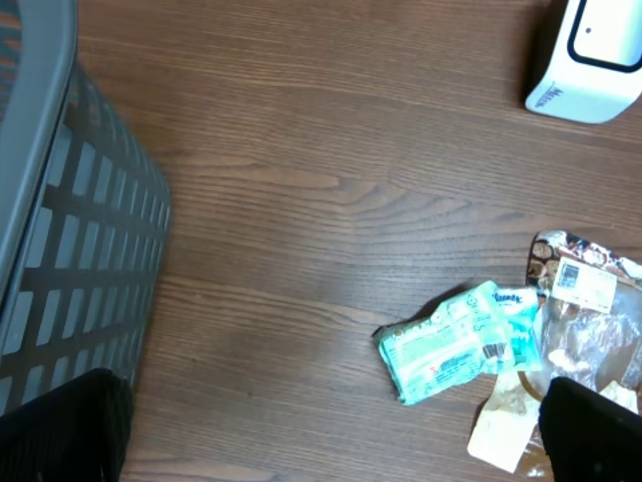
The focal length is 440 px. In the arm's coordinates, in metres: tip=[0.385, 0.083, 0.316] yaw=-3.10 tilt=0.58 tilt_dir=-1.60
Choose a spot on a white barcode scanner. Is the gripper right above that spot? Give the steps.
White barcode scanner: at (602, 34)
Spot straight below the gripper: (314, 317)
Error right in the picture ≈ 0.247 m
Error up in the picture ≈ 0.249 m
Picture right, in the arm's axes = (cos(yaw), sin(yaw)) = (cos(-3.10), sin(-3.10)) = (-0.999, -0.042)
Picture up, in the arm's axes = (-sin(yaw), cos(yaw)) = (0.042, -0.999)
Move = error right × picture right + error up × picture up = 0.247 × (-0.999, -0.042) + 0.249 × (0.042, -0.999) = (-0.236, -0.259) m
Target = tip + move = (0.385, 0.083) + (-0.236, -0.259) = (0.149, -0.176) m
Length of the move = √((-0.236)² + (-0.259)²) = 0.350 m
Lined up (within 0.02 m)? 0.350 ≥ 0.02, so no
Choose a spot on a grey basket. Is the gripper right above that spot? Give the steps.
Grey basket: at (38, 192)
Spot straight below the gripper: (314, 317)
Error right in the picture ≈ -0.103 m
Error up in the picture ≈ 0.057 m
Picture right, in the arm's axes = (cos(yaw), sin(yaw)) = (cos(-3.10), sin(-3.10)) = (-0.999, -0.042)
Picture up, in the arm's axes = (-sin(yaw), cos(yaw)) = (0.042, -0.999)
Move = error right × picture right + error up × picture up = -0.103 × (-0.999, -0.042) + 0.057 × (0.042, -0.999) = (0.105, -0.053) m
Target = tip + move = (0.385, 0.083) + (0.105, -0.053) = (0.490, 0.030) m
Length of the move = √(0.105² + (-0.053)²) = 0.118 m
Lined up (within 0.02 m)? 0.118 ≥ 0.02, so no
